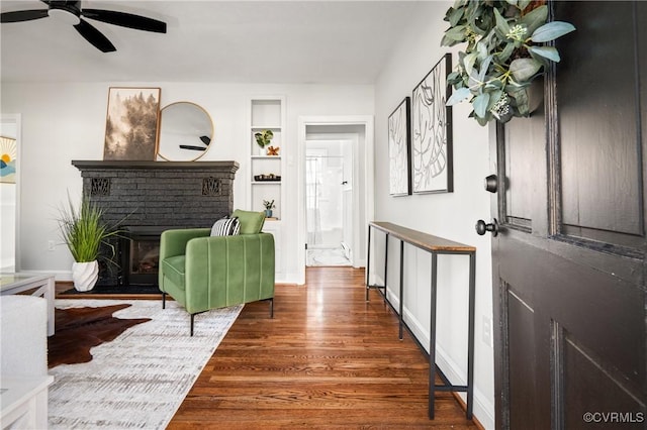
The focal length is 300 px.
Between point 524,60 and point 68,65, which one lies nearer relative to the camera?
point 524,60

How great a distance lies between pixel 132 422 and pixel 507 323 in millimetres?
1617

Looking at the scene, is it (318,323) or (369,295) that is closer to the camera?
(318,323)

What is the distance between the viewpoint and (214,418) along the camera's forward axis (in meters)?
1.39

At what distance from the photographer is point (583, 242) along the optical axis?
1.82ft

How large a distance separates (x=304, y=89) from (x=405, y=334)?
306 centimetres

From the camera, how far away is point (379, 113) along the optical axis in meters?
3.51

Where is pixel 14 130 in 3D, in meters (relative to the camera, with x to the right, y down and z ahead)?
(-4.43, -1.21, 4.28)

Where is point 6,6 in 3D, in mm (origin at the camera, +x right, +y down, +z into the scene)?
(-2479, -1633, 2330)

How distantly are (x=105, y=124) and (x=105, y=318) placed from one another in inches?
100

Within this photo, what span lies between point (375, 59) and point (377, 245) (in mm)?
2067

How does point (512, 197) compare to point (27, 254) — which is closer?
point (512, 197)

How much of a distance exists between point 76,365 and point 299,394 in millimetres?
1400

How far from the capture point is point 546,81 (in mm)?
646

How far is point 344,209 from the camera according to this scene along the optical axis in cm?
607

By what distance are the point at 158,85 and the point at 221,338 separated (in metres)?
3.29

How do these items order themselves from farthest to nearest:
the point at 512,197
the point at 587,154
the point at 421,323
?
1. the point at 421,323
2. the point at 512,197
3. the point at 587,154

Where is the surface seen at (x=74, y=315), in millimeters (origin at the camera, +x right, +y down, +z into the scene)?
(-2204, 890, 2635)

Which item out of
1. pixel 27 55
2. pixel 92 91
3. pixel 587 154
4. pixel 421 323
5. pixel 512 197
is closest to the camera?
pixel 587 154

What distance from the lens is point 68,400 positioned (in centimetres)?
150

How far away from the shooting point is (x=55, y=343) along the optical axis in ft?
6.84

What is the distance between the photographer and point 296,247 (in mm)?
3783

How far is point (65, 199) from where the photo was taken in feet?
12.6
